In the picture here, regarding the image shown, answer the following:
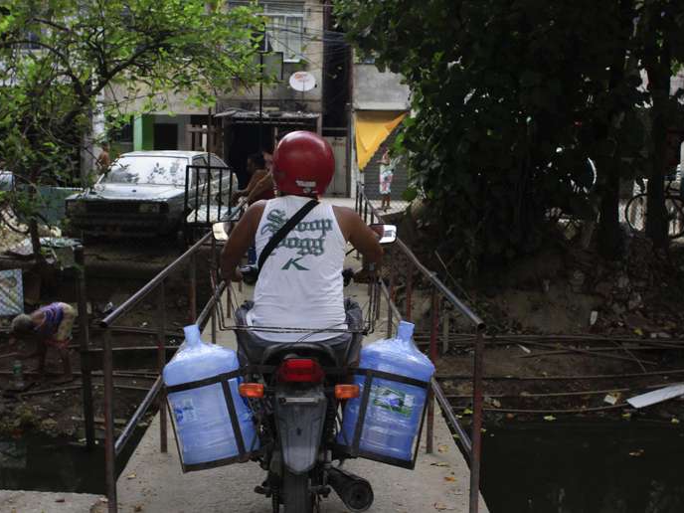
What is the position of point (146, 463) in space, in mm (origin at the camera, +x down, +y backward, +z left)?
(1122, -4735, 1058)

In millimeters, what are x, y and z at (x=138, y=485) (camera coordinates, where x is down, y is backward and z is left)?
(1159, -4423, 1028)

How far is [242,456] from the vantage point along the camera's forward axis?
356 centimetres

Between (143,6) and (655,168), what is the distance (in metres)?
6.97

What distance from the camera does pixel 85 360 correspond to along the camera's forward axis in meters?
9.04

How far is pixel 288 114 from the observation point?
2674cm

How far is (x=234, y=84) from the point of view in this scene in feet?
42.0

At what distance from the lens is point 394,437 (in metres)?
3.61

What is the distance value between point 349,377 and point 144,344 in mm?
8326

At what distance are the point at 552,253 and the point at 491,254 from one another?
968 millimetres

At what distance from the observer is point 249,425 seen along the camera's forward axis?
11.8ft

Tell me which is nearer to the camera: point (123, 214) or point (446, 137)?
point (446, 137)

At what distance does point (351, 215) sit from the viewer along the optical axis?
3777mm

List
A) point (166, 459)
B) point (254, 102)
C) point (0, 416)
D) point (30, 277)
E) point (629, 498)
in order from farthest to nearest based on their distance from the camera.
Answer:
point (254, 102) > point (30, 277) > point (0, 416) > point (629, 498) > point (166, 459)

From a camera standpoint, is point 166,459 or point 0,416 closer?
point 166,459

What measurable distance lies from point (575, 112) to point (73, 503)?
8.03 m

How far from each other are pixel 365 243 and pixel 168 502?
1.60 m

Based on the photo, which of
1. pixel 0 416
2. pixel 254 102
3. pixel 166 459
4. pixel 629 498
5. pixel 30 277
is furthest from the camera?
pixel 254 102

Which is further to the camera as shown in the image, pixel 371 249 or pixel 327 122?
pixel 327 122

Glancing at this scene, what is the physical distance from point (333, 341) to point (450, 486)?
4.55 feet

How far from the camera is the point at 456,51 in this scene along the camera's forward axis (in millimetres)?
9963

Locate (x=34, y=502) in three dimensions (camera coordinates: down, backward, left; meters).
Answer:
(1.19, -4.25, 1.49)

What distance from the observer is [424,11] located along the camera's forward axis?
931cm
